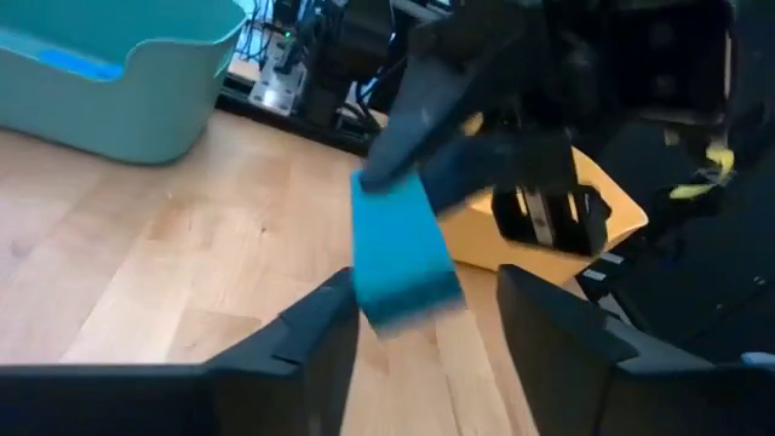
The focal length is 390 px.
breadth of the blue block at x=405, y=279	0.02 m
range to the blue block at x=405, y=279	0.09 m
